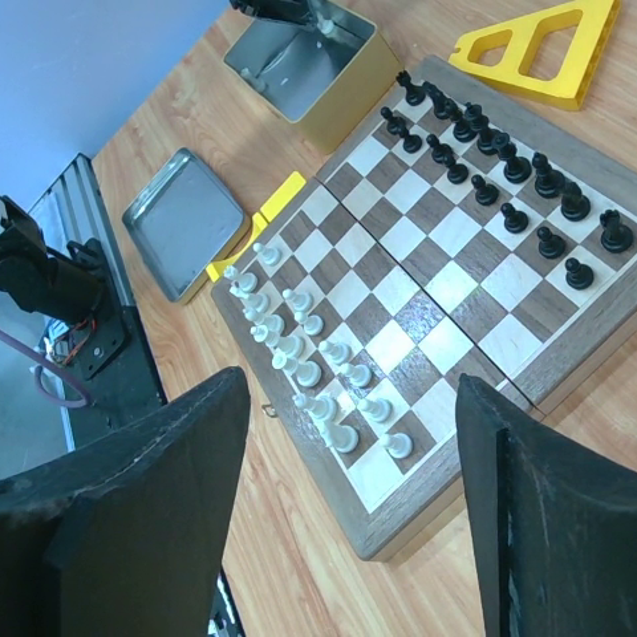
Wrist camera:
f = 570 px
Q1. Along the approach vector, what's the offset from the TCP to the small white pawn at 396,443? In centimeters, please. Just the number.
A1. 8.5

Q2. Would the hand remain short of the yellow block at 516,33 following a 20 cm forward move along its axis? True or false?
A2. True

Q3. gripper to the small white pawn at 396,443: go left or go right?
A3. right

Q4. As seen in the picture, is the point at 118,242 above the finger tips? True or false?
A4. True

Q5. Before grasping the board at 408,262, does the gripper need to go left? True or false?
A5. False

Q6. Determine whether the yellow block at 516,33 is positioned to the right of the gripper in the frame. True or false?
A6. True

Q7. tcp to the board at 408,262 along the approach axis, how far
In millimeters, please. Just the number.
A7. 213

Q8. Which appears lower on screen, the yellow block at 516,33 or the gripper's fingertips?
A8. The gripper's fingertips

